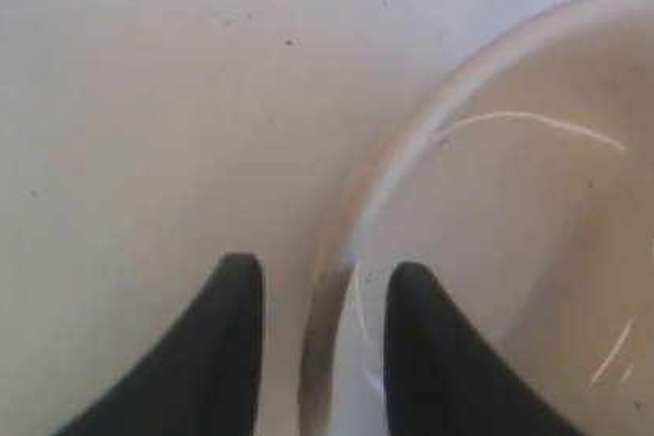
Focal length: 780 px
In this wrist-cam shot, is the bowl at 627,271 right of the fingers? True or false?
true

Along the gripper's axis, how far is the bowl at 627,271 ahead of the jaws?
Still 0.059 metres.

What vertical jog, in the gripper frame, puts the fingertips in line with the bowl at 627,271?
You'd move 0.020 metres down.

